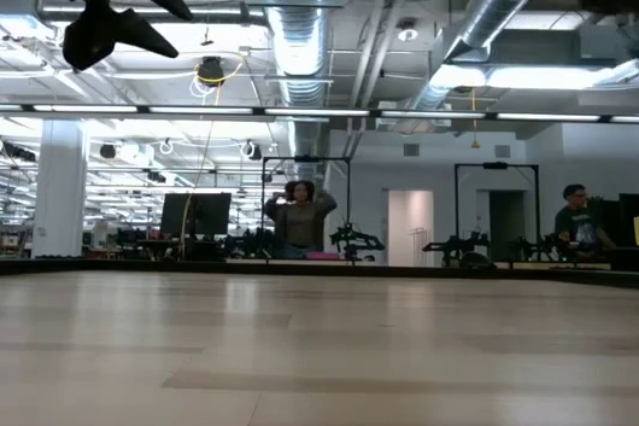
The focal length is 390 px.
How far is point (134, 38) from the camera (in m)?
0.388
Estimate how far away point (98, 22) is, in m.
0.383
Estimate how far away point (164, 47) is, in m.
0.400
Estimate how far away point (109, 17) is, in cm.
38.9
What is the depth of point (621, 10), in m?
0.348
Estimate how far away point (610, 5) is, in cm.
34.3
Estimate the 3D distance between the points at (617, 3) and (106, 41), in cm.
47.0
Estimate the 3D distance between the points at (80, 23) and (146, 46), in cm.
6.4
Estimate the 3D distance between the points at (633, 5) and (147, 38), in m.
0.415
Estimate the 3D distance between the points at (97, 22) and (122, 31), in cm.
2.5
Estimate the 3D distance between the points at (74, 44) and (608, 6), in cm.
50.0
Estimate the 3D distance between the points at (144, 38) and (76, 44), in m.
0.068
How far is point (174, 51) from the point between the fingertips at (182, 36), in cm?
1.9
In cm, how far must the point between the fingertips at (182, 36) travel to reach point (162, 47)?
2.4
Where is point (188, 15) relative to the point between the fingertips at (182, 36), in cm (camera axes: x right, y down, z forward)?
1.1, -1.3, -1.8
